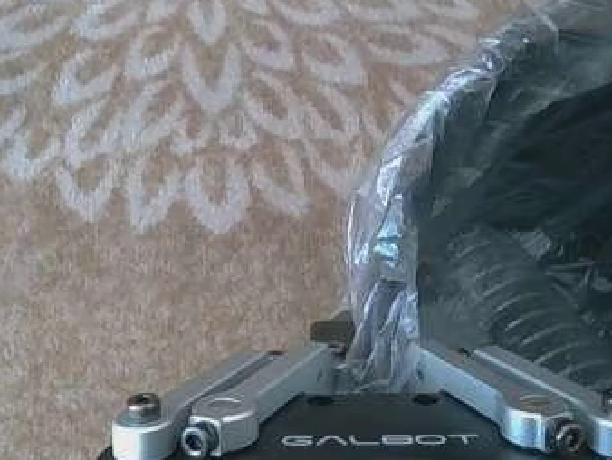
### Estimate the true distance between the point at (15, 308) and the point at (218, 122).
around 176 millimeters

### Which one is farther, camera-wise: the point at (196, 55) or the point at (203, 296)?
the point at (196, 55)

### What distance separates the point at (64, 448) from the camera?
around 398 millimeters

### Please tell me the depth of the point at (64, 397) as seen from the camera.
around 410 millimeters

